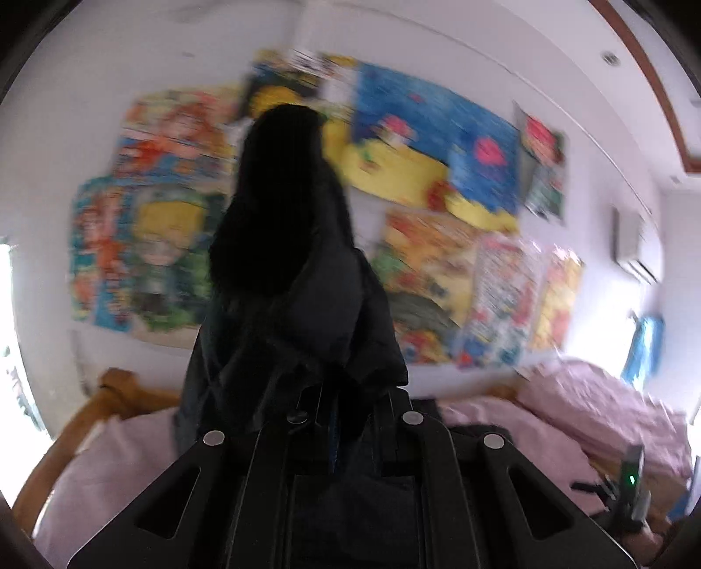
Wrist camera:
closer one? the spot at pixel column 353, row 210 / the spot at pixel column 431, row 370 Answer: The spot at pixel column 353, row 210.
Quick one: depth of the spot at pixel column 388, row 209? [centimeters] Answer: About 53 cm.
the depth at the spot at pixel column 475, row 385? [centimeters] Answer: About 69 cm.
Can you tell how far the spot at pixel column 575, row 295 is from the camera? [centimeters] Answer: About 72 cm.
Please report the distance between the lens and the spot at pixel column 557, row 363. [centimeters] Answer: About 69 cm.
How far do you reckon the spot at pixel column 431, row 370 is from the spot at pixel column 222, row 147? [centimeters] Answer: About 70 cm.
